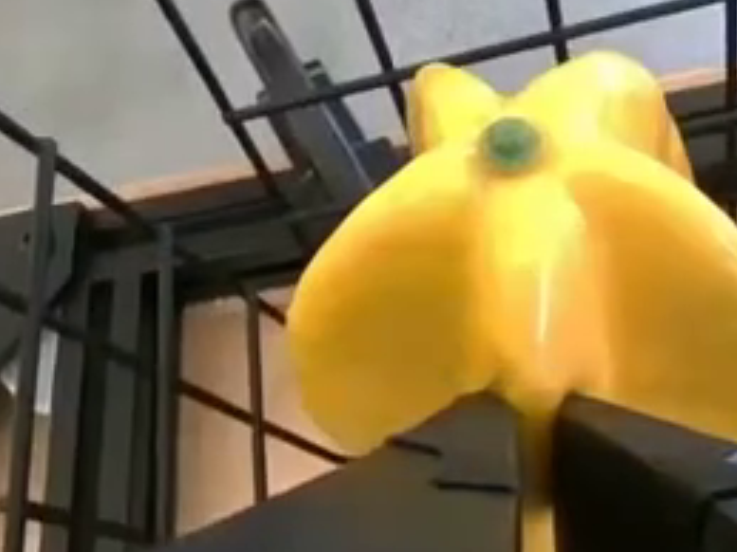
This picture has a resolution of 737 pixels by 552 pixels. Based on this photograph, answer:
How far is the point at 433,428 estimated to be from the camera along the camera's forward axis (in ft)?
0.274

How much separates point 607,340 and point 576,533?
0.085 ft

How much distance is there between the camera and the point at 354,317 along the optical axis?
0.115 m

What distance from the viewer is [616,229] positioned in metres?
0.105

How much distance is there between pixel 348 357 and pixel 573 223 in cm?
3.3

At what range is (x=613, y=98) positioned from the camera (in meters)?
0.122

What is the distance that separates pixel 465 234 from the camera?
4.24 inches

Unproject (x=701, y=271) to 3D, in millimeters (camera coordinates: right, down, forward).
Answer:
(39, -1, 105)

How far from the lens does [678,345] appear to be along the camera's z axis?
10.8cm

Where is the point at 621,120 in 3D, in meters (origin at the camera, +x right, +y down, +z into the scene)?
(0.034, -0.021, 0.122)

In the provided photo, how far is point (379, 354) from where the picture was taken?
0.382ft

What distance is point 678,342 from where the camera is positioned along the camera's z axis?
0.355 feet

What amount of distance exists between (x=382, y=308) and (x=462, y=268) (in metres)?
0.012

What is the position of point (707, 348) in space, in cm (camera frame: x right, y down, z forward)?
(4.1, 0.9, 10.8)

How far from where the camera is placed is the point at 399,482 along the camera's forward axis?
0.218ft
